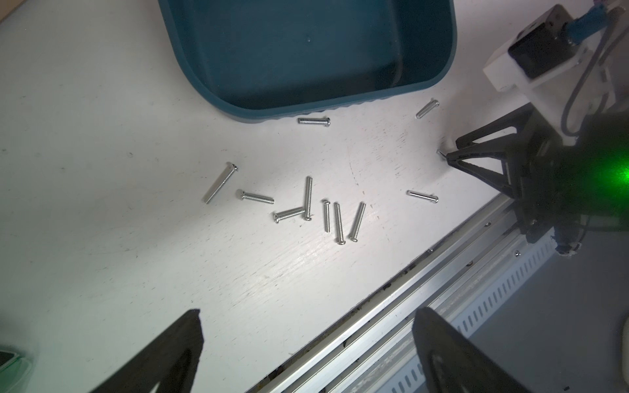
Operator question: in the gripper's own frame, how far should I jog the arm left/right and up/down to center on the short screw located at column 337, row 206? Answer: right: 3.0 cm, then down: 3.5 cm
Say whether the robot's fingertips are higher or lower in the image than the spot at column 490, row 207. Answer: lower
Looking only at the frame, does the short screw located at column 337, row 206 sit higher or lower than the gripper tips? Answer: higher
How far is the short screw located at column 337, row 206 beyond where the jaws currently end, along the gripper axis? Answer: 15.1 cm
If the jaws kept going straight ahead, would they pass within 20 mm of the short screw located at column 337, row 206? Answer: no
